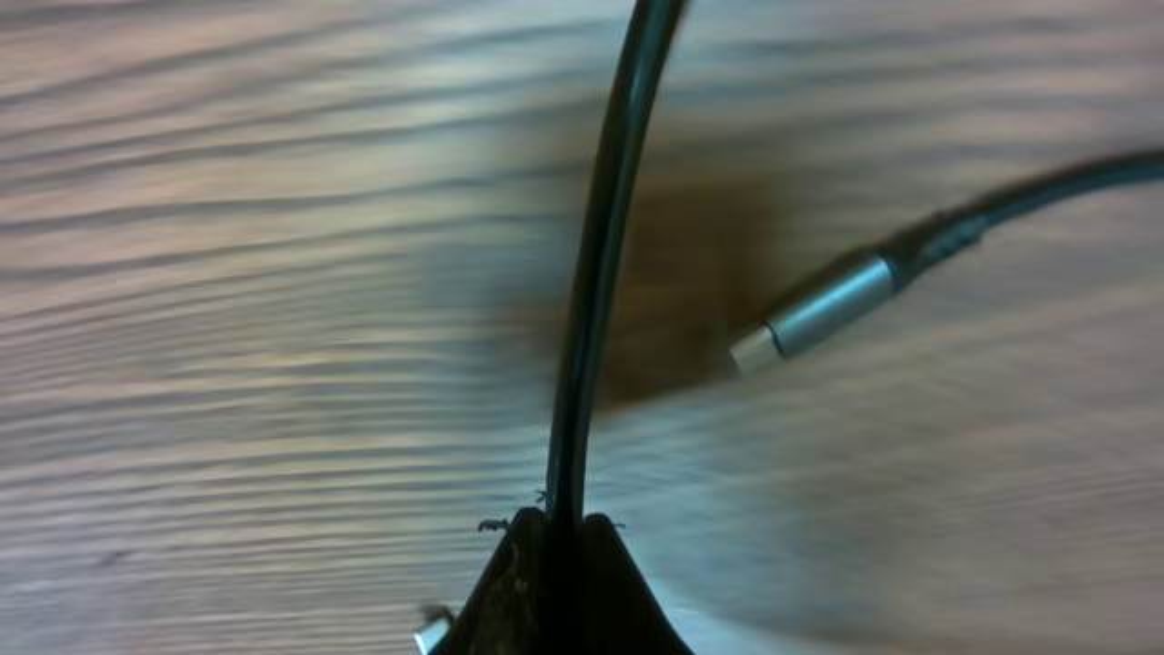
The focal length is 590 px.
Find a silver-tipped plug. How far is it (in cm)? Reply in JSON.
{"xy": [850, 288], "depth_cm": 10.0}
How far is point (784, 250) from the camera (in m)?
0.102
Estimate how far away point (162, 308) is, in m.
0.116
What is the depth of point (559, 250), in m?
0.106
